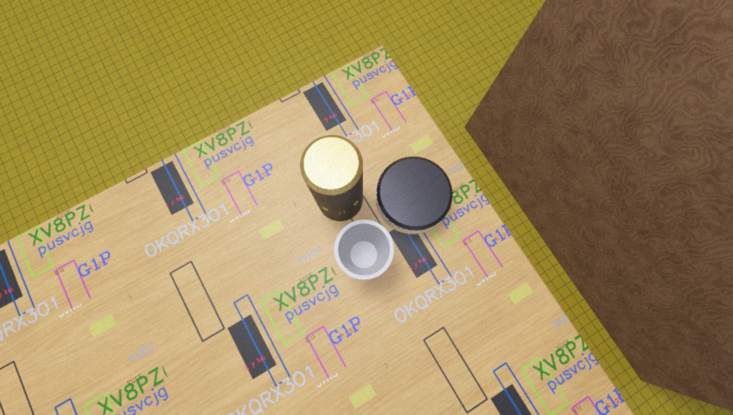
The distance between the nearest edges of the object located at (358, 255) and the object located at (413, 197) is 20 mm.
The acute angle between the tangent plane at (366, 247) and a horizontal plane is 1 degree.
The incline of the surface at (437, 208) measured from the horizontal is 0 degrees.
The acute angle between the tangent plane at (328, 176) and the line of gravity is 90 degrees.
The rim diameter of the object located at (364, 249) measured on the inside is 51 mm.
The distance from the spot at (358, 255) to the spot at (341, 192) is 133 mm.
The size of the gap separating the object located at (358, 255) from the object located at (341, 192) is 15 mm.
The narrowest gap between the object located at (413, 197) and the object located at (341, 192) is 15 mm.
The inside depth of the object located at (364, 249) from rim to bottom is 62 mm.
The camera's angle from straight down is 12 degrees.
